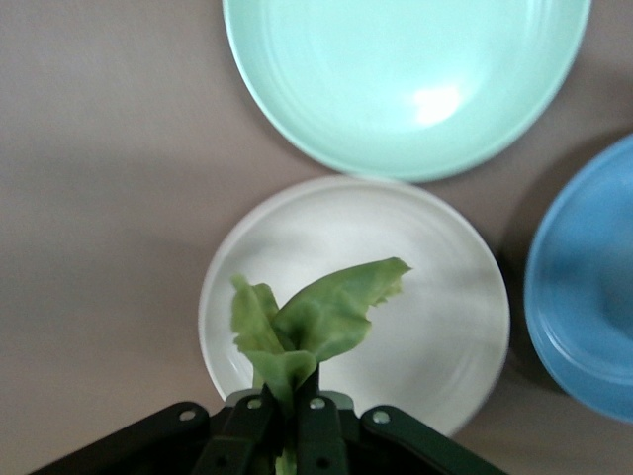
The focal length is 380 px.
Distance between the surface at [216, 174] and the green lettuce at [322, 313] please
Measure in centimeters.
Roughly 14.7 centimeters

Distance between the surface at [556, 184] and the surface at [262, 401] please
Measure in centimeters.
Roughly 23.0 centimeters

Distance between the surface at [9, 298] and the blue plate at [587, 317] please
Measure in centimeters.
Roughly 40.2 centimeters

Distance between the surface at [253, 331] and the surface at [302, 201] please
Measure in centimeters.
Roughly 11.6 centimeters

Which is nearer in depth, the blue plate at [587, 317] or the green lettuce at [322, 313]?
The green lettuce

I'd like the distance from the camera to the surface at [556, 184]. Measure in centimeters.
Roughly 24.7 centimeters

